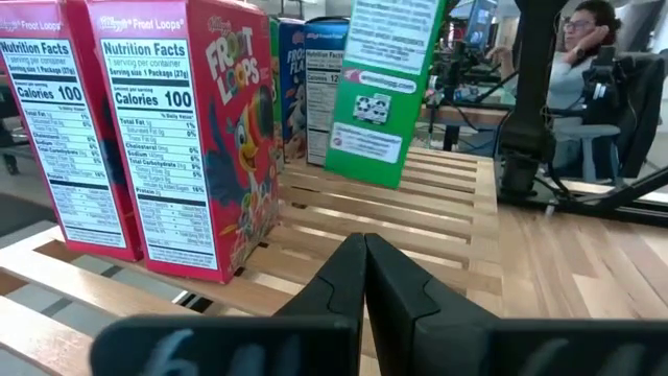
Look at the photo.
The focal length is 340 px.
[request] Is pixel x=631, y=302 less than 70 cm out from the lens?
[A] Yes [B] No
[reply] [A] Yes
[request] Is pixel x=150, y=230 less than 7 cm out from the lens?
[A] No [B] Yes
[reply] [A] No
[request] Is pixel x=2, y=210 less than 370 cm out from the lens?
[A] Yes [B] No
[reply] [A] Yes
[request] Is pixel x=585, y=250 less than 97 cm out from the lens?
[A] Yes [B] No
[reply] [A] Yes
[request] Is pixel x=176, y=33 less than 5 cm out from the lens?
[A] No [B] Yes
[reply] [A] No
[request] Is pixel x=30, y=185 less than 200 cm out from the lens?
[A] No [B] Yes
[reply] [A] No
